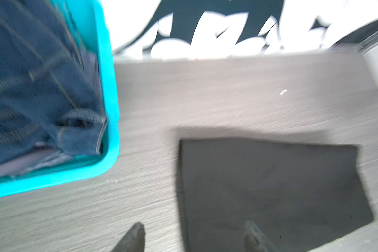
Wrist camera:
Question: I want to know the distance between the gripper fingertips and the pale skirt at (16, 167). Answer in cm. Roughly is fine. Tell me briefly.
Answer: Estimated at 25 centimetres.

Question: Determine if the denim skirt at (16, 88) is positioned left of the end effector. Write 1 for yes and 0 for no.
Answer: 1

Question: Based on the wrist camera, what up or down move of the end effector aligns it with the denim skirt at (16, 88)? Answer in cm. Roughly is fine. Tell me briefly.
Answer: 4 centimetres up in the wrist view.

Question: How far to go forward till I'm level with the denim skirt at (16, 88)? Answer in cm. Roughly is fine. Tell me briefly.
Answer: 18 centimetres in the pointing direction.

